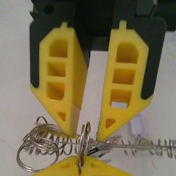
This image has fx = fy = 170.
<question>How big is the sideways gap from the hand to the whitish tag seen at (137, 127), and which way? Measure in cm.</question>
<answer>9.4 right</answer>
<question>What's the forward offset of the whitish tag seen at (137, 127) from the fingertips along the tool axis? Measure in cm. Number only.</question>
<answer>16.3</answer>
